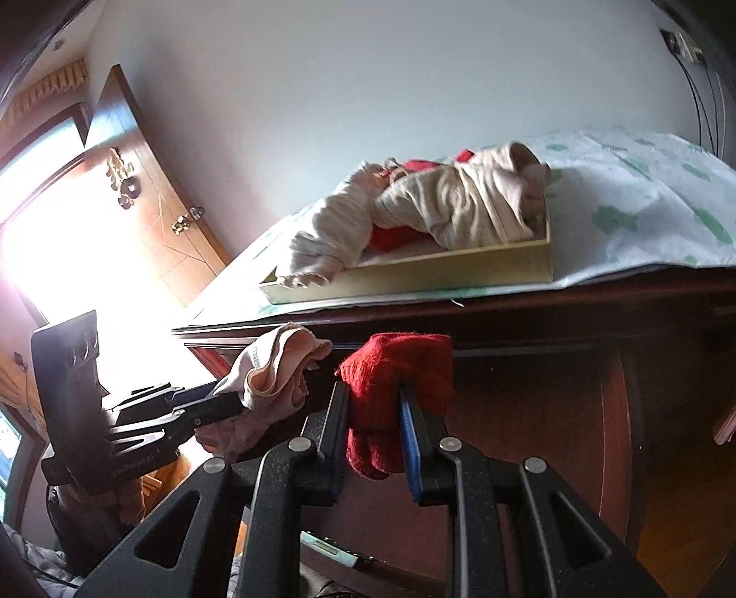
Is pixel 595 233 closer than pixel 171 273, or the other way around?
pixel 595 233

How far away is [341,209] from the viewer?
0.248 m

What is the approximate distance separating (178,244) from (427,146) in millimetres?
1145

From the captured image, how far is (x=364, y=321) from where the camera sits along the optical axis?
0.237 m

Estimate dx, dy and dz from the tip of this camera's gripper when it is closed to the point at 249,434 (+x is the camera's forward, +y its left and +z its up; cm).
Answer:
(7.0, 10.0, -5.9)

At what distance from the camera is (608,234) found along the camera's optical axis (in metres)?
0.159

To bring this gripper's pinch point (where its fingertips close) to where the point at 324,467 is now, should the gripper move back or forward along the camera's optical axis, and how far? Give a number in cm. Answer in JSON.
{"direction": "back", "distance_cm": 5.5}

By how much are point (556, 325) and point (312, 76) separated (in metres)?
0.841

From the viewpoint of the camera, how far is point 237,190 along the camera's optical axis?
0.929 metres

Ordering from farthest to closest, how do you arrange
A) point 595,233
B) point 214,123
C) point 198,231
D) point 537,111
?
1. point 198,231
2. point 214,123
3. point 537,111
4. point 595,233

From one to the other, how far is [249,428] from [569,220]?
0.330 m

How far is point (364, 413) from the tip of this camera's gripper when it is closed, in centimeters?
1.7

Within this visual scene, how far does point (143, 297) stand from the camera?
1417mm

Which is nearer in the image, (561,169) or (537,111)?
(561,169)

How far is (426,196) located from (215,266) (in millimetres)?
1158

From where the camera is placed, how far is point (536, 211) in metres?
0.189

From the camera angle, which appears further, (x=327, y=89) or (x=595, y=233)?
(x=327, y=89)

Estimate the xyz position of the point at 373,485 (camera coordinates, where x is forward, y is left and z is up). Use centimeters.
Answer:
(26.6, -0.1, -18.1)

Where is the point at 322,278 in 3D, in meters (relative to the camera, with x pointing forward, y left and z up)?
(0.244, 0.043, 0.034)

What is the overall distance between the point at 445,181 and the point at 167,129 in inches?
50.74

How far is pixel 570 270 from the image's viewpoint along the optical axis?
0.515 feet

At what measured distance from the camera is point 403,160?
0.685 m

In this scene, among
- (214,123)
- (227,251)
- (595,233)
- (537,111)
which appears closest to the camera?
(595,233)

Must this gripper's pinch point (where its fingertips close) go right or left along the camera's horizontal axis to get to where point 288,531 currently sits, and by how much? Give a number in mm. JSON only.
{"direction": "left", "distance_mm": 20}

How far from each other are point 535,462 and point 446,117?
29.09 inches

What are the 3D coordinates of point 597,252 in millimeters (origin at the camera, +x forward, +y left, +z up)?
(152, -162, 46)

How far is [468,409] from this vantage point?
0.303 meters
